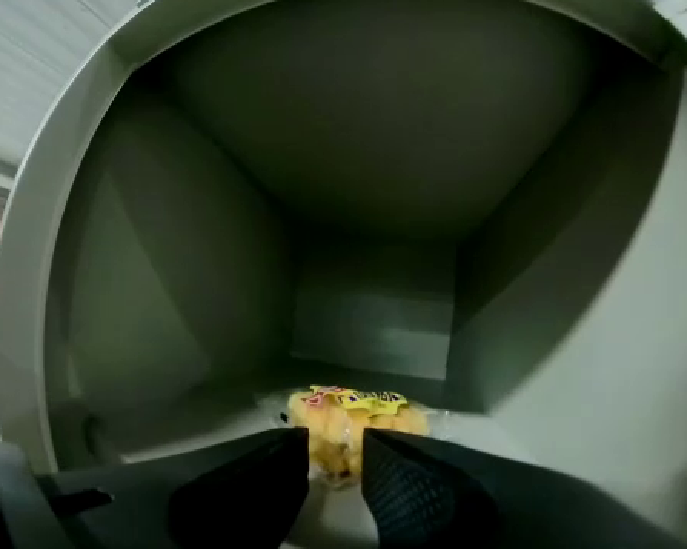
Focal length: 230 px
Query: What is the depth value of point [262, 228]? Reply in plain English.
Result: I'd estimate 11.7 inches.
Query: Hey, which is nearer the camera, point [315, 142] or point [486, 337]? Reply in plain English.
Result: Point [315, 142].
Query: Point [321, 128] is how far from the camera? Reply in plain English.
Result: 6.9 inches or so.
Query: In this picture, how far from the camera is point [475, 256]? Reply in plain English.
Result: About 12.2 inches from the camera.
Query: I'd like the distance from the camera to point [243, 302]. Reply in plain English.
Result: Around 10.3 inches.
